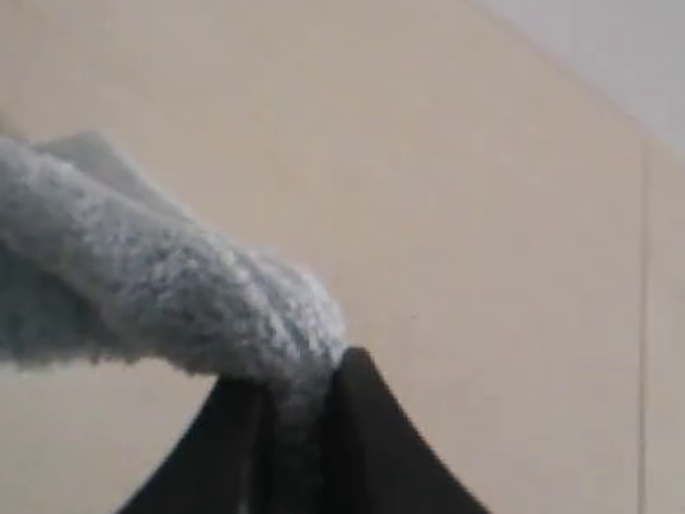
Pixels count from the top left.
Q: depth check: the spot at (358, 440) vs the spot at (337, 245), which is farther
Format: JSON
A: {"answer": "spot at (337, 245)"}
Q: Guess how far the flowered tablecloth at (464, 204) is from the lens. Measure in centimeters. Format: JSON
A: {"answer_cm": null}
Q: What's the camera depth reading for the spot at (508, 414) in centimeters? Format: JSON
A: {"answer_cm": 52}
